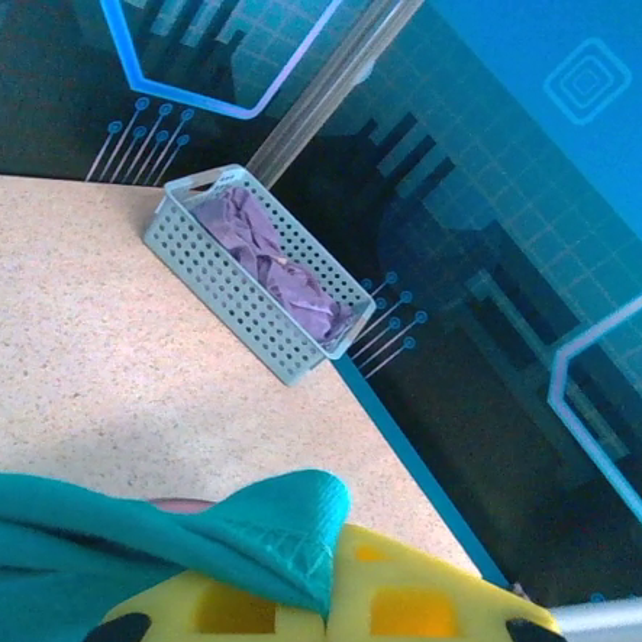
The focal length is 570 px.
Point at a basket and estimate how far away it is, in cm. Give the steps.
Position in the image: (178, 239)
Opposite edges: (171, 182), (343, 353)
Apparent size = √((343 - 171)² + (353 - 182)²) = 243 px
True size ≈ 29.6 cm
Distance from the camera = focal length · true size / apparent size = 570 · 29.6 / 243 = 69.4 cm
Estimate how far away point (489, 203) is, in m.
0.74
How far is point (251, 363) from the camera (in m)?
0.71
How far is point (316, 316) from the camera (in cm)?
77.9
